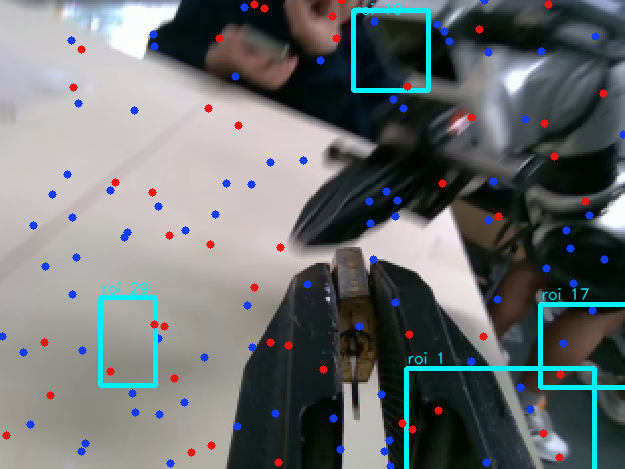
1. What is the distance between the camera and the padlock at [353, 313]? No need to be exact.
9 cm
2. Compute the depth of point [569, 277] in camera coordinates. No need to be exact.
31 cm
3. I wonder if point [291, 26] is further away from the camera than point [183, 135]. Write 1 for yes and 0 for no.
1
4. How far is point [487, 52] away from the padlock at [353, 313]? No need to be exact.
13 cm
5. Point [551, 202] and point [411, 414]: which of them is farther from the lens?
Point [551, 202]
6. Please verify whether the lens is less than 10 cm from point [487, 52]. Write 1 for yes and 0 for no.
0
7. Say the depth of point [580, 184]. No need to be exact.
27 cm
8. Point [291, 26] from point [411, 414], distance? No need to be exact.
69 cm
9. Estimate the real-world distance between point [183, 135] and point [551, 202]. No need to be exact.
37 cm
